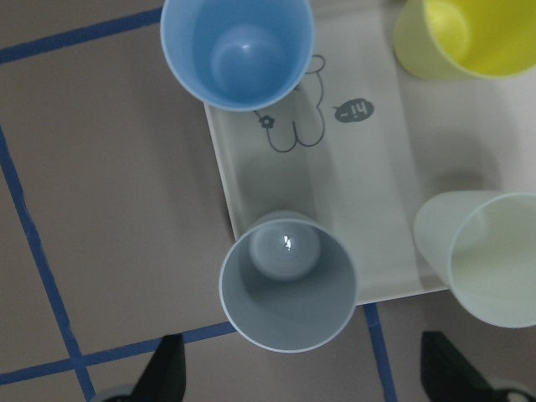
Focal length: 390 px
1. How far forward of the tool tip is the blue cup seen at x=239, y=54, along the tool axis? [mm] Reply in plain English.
The axial distance from the jaws to the blue cup seen at x=239, y=54 is 125 mm.
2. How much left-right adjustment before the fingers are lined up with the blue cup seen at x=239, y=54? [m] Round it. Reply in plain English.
The left/right gap between the gripper fingers and the blue cup seen at x=239, y=54 measures 0.04 m left.
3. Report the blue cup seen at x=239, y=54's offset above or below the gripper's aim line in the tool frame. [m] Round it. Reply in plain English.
The TCP, moving up or down in the end effector's frame to center on the blue cup seen at x=239, y=54, needs to go 0.15 m up.
